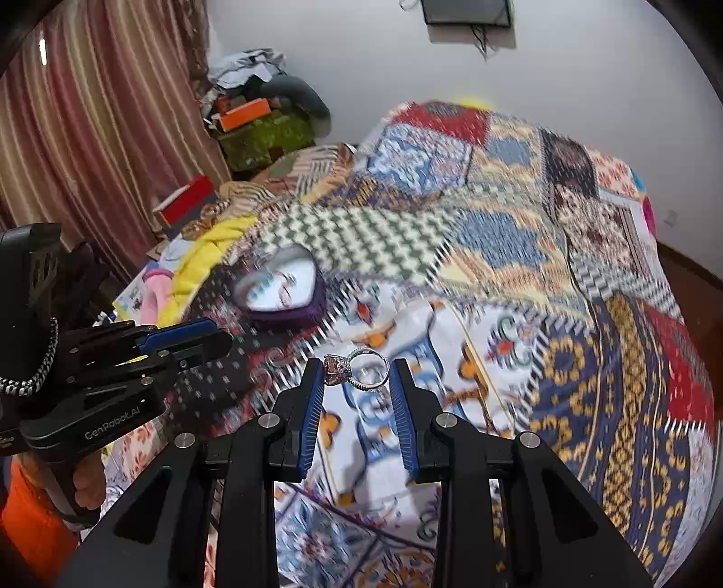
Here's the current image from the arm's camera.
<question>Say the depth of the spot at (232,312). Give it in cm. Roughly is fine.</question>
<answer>roughly 32 cm</answer>
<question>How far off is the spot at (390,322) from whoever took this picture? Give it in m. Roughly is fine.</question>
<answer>roughly 0.25 m</answer>
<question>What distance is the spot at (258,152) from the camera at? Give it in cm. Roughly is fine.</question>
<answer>roughly 138 cm</answer>
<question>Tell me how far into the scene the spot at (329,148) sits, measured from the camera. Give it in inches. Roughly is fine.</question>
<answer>roughly 39 in</answer>
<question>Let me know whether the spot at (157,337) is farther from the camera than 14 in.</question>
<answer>no</answer>
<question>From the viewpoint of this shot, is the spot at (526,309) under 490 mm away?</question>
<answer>yes</answer>
